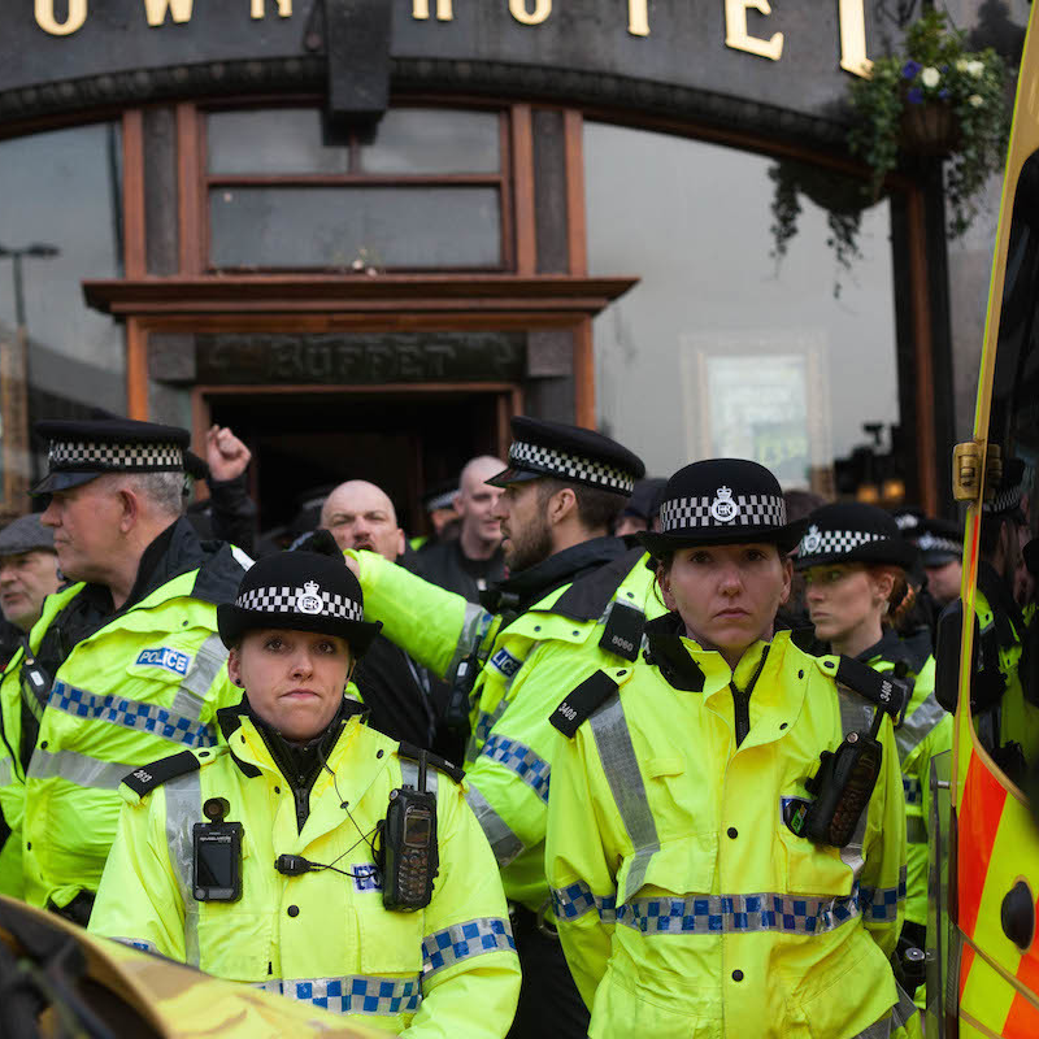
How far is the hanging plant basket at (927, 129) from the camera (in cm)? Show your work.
Endpoints: (900, 130), (960, 130)
Physical size ≈ 29.9 cm
Size in pixels = 960 - 900 = 60 px
Focal length ≈ 1640 px
Depth = focal length × physical size / size in pixels = 1640 × 29.9 / 60 = 817.3 cm
